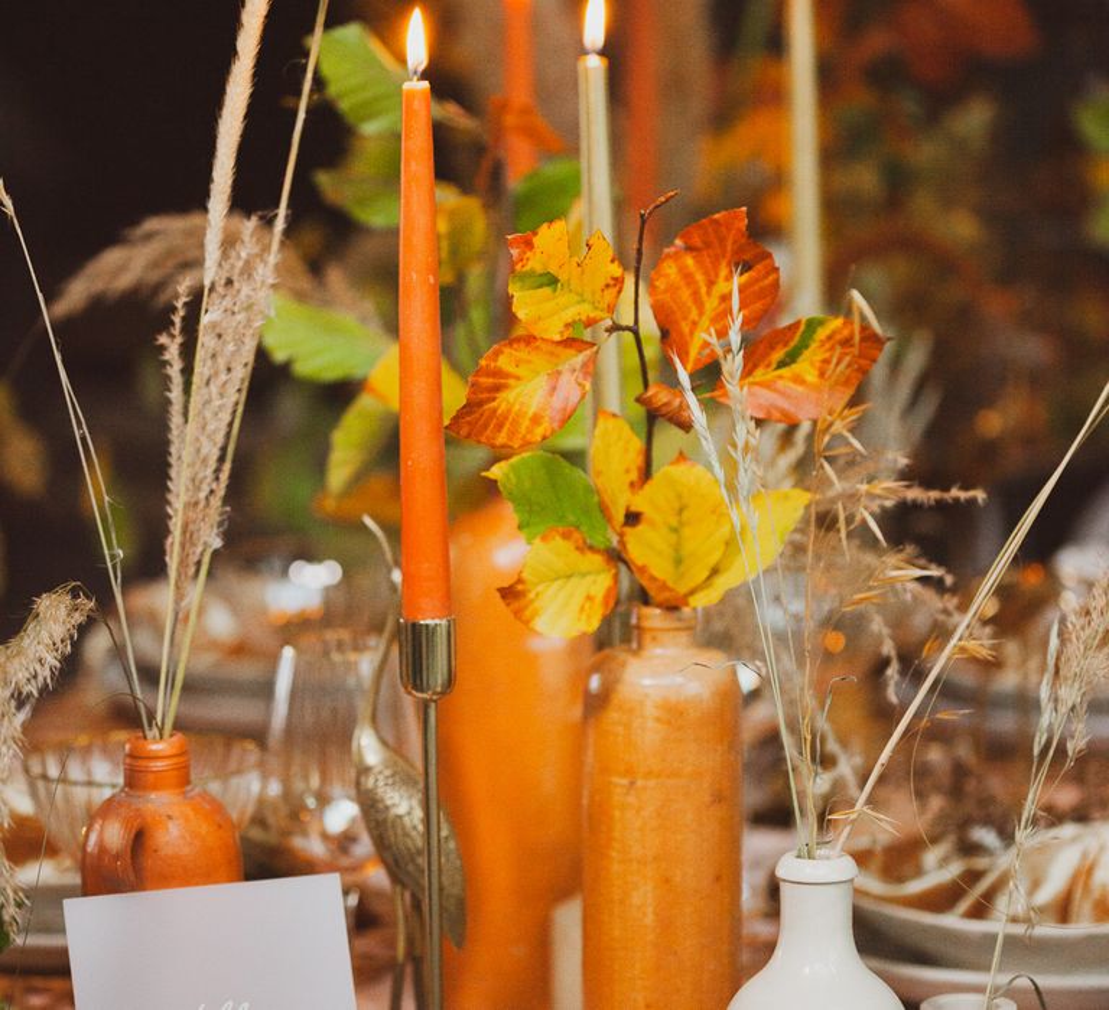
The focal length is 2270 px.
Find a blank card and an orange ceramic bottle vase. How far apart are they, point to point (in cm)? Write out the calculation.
Blank card: pixel (212, 948), depth ≈ 101.9 cm
Orange ceramic bottle vase: pixel (159, 827), depth ≈ 103.7 cm
Gap across the image ≈ 5.9 cm
Depth gap = 103.7 − 101.9 = 1.8 cm
Straight-line distance = √(gap across the image² + depth gap²) = √(5.9² + 1.8²) = 6.2 cm
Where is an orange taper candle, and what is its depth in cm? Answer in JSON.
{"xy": [420, 358], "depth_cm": 98.6}
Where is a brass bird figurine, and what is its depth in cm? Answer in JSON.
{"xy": [400, 807], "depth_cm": 110.6}
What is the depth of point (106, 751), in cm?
123.8
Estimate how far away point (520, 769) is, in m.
1.150
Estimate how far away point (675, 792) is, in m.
1.036
